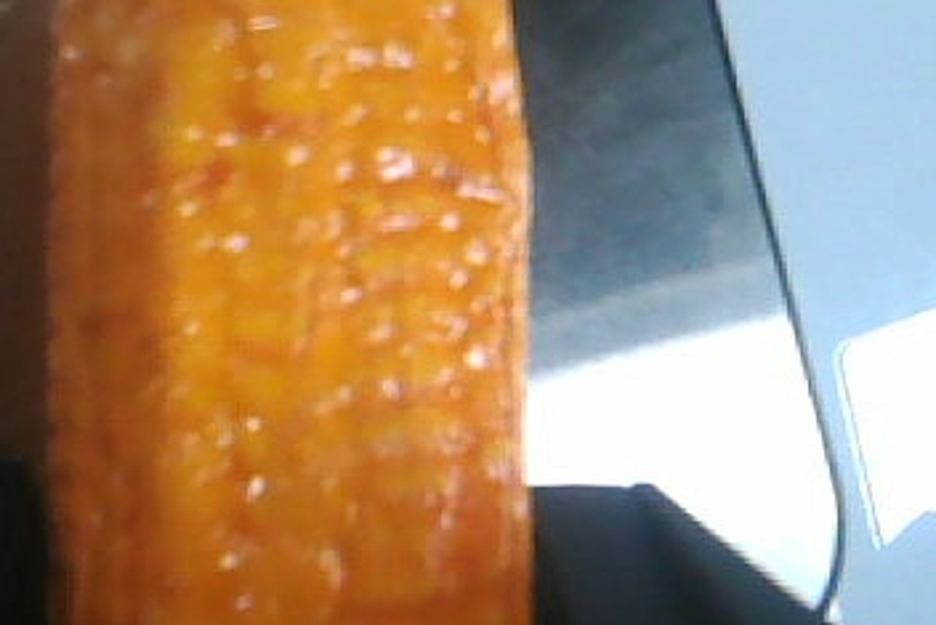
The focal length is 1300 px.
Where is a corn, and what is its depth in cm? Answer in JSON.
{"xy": [288, 190], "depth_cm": 9.8}
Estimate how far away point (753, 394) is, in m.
0.174
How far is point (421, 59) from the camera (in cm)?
10.4
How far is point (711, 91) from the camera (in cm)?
17.4
